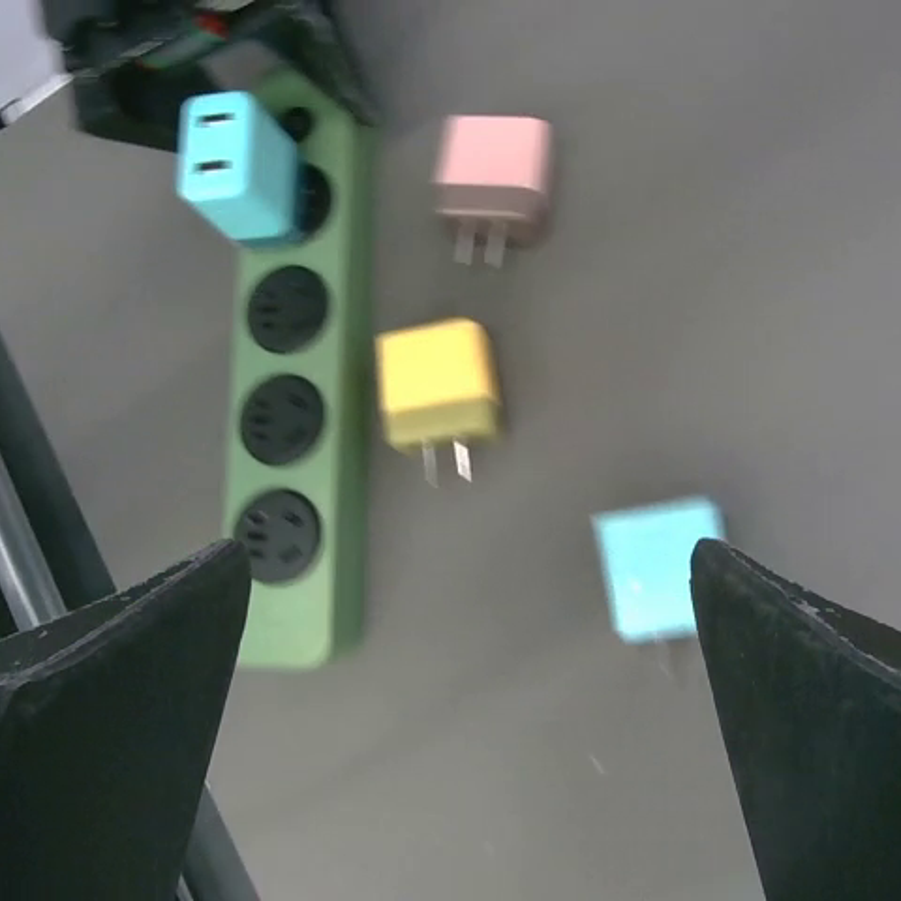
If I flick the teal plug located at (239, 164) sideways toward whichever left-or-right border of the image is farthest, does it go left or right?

Right

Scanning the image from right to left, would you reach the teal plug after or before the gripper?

After

